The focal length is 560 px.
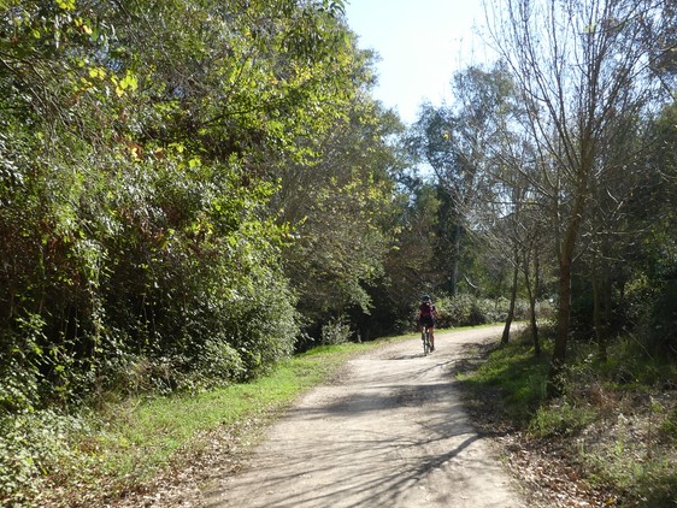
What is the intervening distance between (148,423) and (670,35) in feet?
32.5

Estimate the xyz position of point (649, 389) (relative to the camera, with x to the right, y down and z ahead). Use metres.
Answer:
(5.11, 2.23, 8.90)

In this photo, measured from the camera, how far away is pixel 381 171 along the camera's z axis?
29.3 meters

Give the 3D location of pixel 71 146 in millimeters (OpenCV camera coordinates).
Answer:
(-2967, -1192, 6423)

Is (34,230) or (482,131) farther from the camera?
(482,131)

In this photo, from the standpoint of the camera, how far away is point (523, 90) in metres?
10.3

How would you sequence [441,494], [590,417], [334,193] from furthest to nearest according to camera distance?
[334,193] → [590,417] → [441,494]

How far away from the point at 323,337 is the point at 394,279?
30.1ft

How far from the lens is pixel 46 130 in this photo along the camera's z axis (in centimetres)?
630

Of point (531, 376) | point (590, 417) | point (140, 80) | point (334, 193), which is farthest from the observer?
point (334, 193)

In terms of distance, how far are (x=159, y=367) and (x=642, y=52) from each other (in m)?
10.0

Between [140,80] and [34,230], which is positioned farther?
[140,80]

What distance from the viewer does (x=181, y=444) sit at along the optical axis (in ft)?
25.7

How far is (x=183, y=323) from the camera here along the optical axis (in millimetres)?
12077

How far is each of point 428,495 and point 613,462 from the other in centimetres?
226

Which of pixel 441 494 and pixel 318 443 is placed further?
pixel 318 443

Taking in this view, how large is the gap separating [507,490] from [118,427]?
556 cm

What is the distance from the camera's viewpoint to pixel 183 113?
10.9 metres

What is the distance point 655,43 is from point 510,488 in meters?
7.10

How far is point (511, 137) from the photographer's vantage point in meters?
12.6

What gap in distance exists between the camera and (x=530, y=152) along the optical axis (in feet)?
41.0

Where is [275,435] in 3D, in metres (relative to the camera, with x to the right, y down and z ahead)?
(-0.97, 2.79, 8.50)

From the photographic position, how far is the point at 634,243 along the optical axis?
1452 cm
